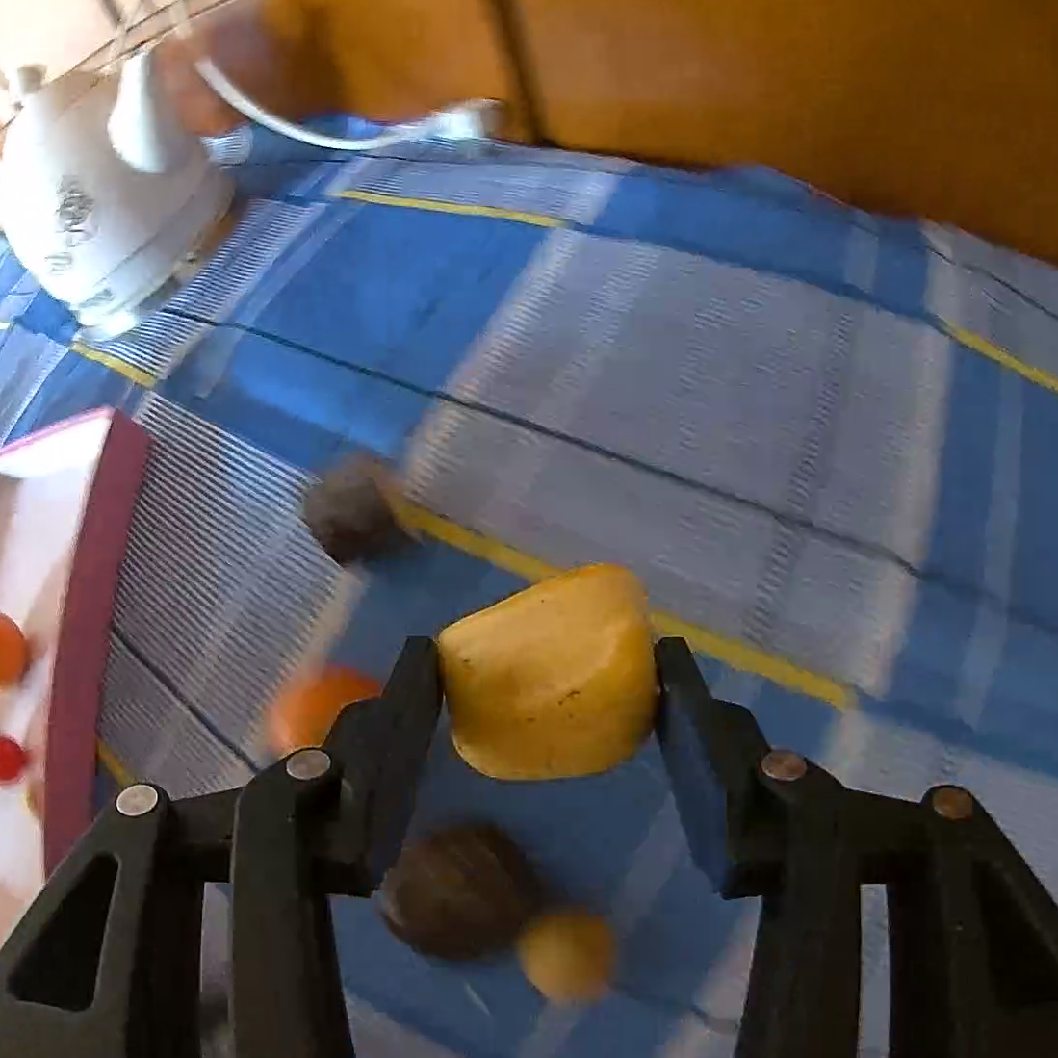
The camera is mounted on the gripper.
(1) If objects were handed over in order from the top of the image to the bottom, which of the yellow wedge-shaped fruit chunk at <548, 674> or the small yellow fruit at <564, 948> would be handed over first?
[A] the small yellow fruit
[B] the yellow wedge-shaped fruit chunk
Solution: B
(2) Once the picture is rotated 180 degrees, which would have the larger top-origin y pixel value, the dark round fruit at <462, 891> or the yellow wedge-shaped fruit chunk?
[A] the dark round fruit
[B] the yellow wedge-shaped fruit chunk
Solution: B
